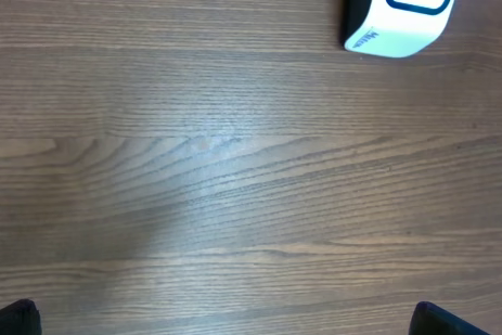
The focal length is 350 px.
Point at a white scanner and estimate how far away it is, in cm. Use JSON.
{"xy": [394, 26], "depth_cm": 34.5}
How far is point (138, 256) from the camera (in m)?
0.36
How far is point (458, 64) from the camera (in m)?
0.43
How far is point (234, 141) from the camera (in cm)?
37.8
